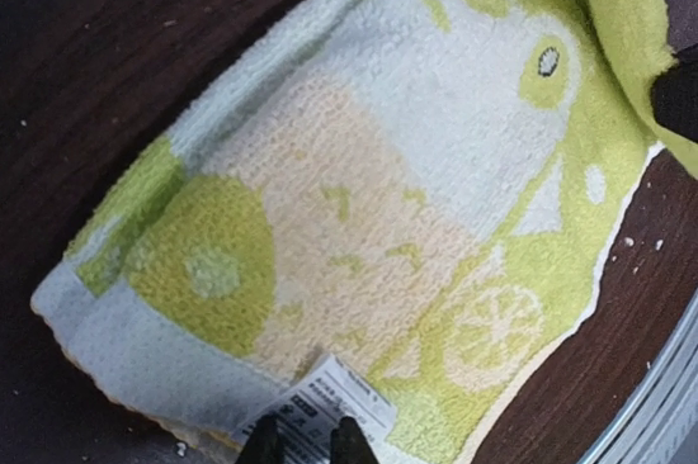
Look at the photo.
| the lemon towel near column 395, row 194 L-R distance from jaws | Right by 0.8 in. |
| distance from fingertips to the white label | 0.5 in. |
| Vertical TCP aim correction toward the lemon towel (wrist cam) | Up. |
